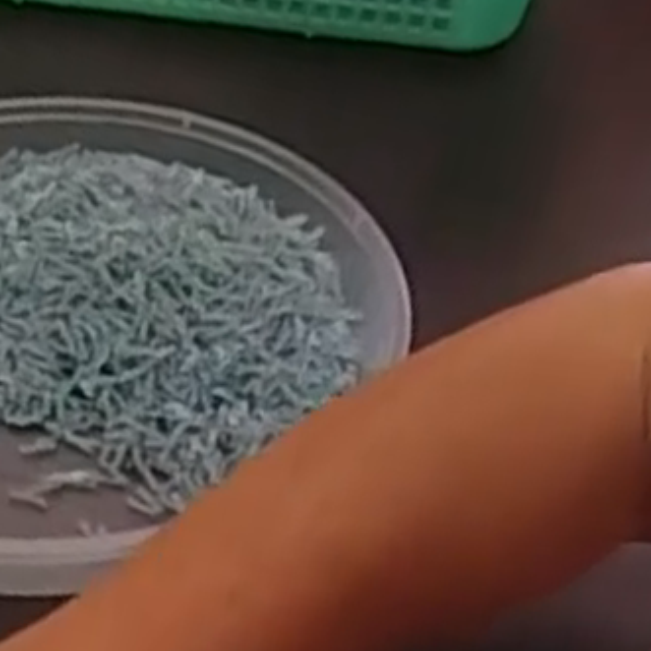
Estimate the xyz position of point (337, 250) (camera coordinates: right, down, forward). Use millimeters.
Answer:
(4, -27, 525)

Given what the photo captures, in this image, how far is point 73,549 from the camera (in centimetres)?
38.5

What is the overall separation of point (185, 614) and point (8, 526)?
0.150 metres

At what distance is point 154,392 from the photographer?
0.470m

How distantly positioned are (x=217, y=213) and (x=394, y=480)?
0.204 m

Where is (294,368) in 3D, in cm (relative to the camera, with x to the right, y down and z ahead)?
(-1.1, 1.5, 47.8)

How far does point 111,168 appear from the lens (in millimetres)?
525

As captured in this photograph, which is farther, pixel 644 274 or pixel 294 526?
pixel 644 274

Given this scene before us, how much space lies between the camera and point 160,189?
0.518 metres

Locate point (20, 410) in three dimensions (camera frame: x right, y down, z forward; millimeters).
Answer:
(-100, 28, 466)

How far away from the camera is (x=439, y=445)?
33.6 centimetres

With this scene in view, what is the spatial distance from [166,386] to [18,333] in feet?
0.177

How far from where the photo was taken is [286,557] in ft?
1.033

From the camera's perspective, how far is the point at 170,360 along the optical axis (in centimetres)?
47.4

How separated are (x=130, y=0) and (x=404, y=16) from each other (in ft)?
0.418

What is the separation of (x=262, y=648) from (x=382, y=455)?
5.6 centimetres

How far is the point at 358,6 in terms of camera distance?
25.99 inches

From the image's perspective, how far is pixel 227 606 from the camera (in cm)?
30.5

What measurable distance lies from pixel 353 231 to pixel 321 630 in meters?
0.227
